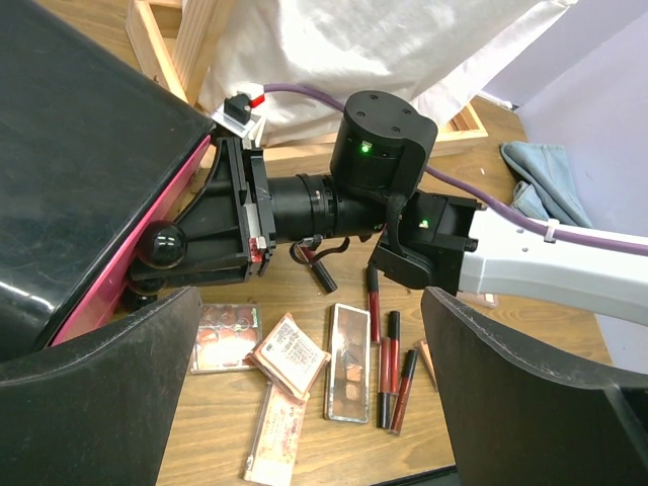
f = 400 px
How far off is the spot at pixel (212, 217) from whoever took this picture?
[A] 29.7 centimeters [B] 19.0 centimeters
A

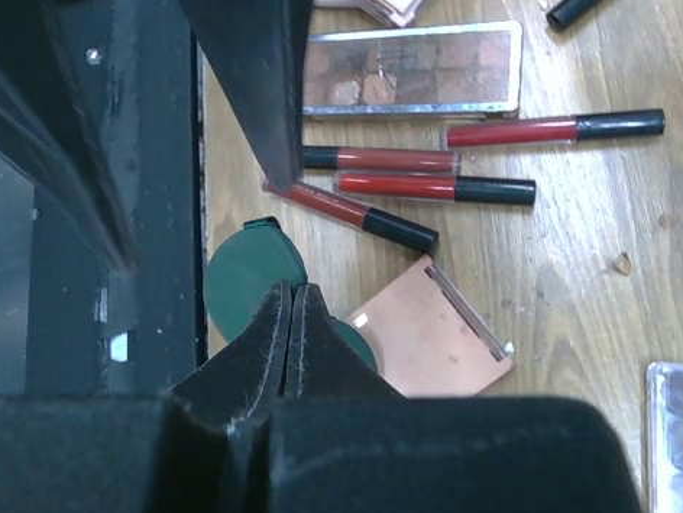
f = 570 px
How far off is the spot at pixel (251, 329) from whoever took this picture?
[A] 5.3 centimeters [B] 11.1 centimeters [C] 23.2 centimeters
B

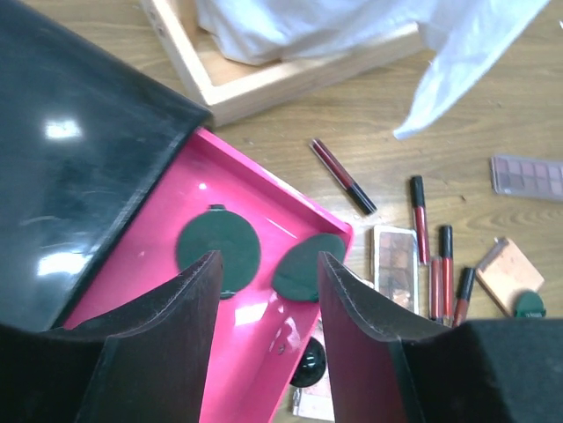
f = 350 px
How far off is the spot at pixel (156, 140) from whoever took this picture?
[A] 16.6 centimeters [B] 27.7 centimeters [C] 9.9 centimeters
A

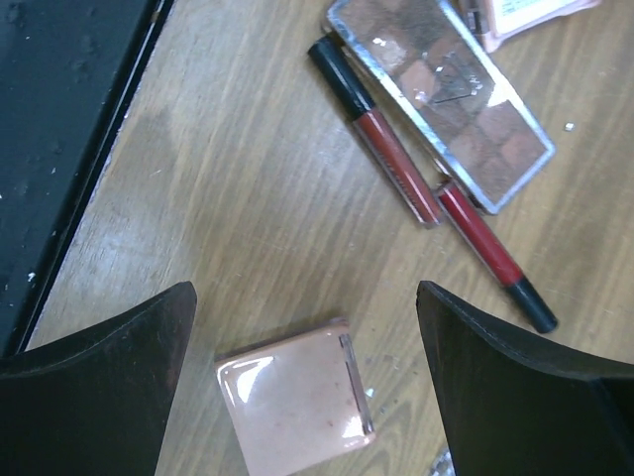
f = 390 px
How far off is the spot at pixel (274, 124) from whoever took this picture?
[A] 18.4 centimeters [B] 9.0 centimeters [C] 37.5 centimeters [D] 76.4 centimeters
A

